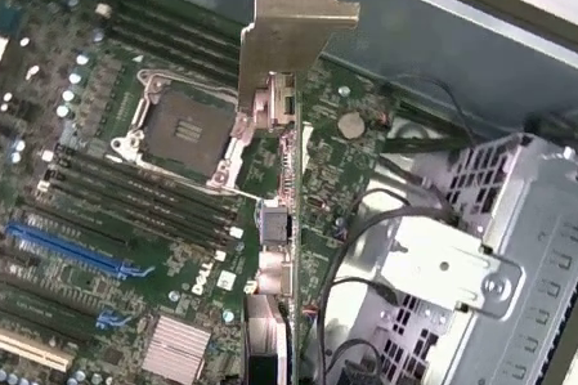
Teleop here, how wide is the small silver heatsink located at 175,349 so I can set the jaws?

4.3 centimeters

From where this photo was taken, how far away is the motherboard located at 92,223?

38.7 centimeters

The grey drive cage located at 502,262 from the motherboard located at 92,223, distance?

28.9 centimeters

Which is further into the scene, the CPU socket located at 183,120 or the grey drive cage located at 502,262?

the CPU socket

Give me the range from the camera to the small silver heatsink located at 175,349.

38.6 centimeters

